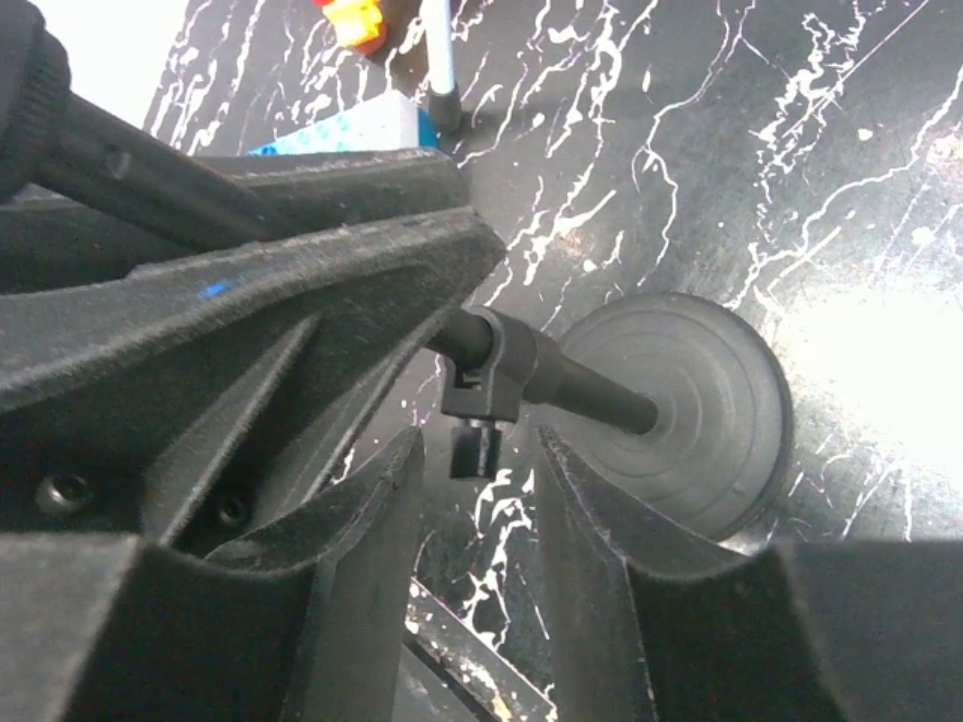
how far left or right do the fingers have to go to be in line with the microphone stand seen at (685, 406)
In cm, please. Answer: right 8.6 centimetres
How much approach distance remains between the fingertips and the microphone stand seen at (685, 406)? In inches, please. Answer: around 2.6 inches
